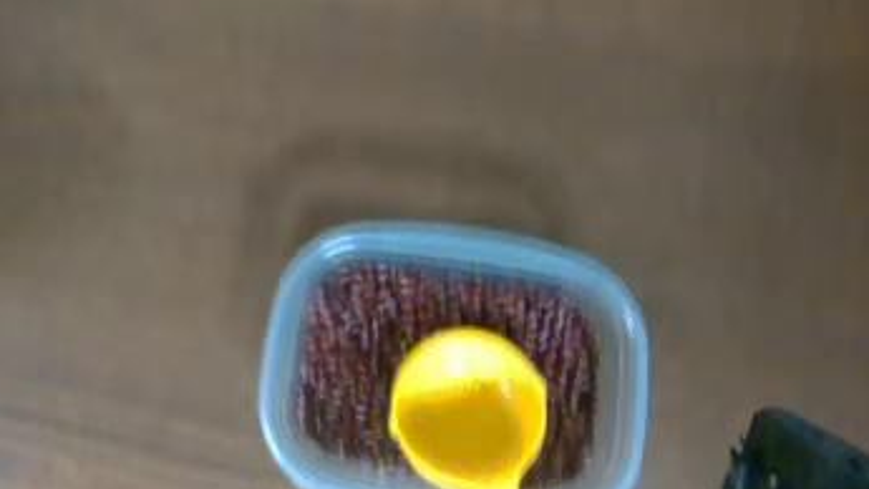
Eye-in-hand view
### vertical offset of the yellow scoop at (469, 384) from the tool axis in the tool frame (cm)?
Down 16.7 cm

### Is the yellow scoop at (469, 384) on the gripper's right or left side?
Right

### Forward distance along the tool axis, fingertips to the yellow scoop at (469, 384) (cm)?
20.4 cm

